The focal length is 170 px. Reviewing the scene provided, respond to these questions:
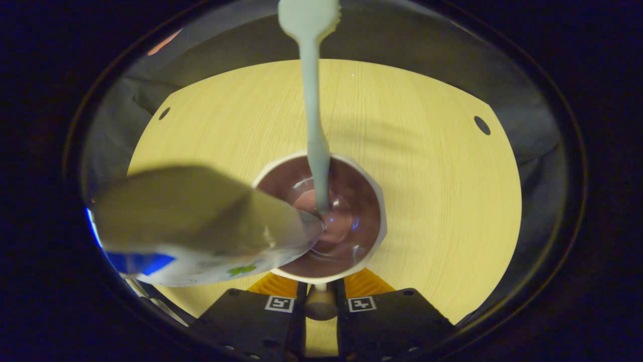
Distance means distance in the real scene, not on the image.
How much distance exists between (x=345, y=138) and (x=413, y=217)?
0.134 meters

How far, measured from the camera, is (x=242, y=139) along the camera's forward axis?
19.7 centimetres

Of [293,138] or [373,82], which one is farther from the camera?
[373,82]

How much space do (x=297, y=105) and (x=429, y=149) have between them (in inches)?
7.81

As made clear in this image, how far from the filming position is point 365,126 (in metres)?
0.192

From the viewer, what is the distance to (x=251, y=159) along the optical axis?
188 mm

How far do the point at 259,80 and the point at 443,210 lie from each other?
0.393 m

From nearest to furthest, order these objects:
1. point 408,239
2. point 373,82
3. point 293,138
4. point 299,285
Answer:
point 299,285 < point 408,239 < point 293,138 < point 373,82

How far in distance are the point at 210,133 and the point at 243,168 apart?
0.115 meters

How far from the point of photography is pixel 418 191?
6.58 inches

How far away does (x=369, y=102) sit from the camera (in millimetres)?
202

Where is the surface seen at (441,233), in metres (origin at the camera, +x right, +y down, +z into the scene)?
(0.148, 0.067, 0.152)

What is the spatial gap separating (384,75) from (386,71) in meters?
0.024

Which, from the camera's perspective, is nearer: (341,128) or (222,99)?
(341,128)

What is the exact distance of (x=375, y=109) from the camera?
0.650 ft

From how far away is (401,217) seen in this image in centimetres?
16.2

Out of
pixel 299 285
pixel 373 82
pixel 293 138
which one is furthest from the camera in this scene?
pixel 373 82

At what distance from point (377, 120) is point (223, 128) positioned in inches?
9.11

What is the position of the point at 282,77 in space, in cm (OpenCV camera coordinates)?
(-7.6, -22.8, 23.0)

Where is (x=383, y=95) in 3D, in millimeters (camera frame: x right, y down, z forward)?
(96, -161, 206)

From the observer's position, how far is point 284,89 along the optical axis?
0.219m

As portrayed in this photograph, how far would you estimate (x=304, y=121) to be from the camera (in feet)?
0.652

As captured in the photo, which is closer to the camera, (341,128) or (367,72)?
(341,128)
